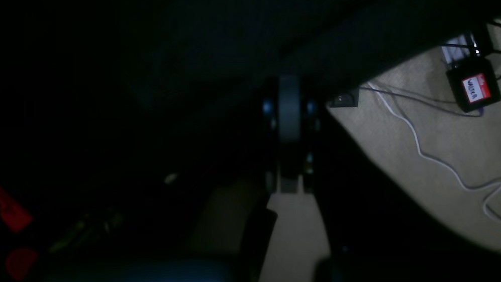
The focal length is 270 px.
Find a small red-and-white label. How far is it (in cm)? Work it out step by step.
Location: (476, 89)
Edge pixels: (472, 76), (480, 99)
Apparent span = sqrt((480 - 472)^2 + (99 - 76)^2) = 24 px
Actual span ≈ 6.8 cm
Depth = focal length * actual span / apparent span = 270 * 6.8 / 24 = 76.5 cm
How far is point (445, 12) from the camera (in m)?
0.101
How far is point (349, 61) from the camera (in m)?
0.114
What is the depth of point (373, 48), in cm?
11.1
